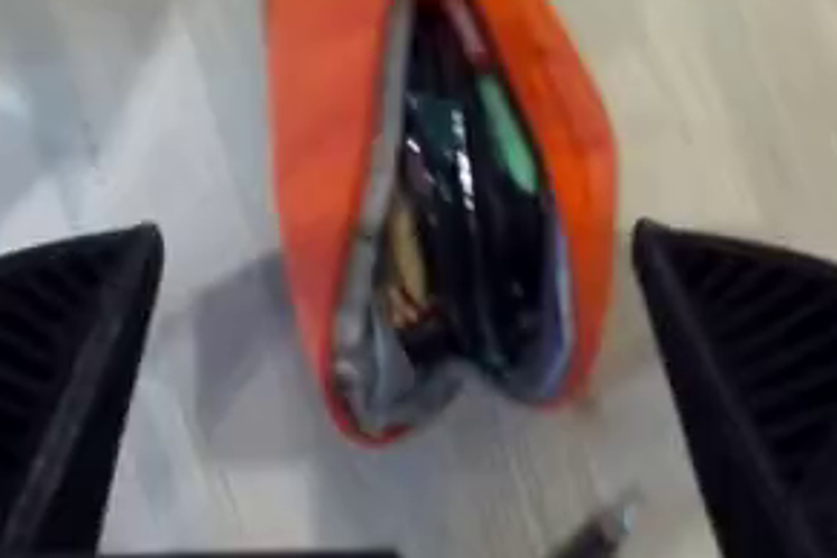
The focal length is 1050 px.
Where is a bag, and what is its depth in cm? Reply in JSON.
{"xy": [444, 136], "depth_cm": 35.7}
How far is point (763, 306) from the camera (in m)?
0.155
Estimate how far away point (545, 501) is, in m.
0.387
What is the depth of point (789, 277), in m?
0.158
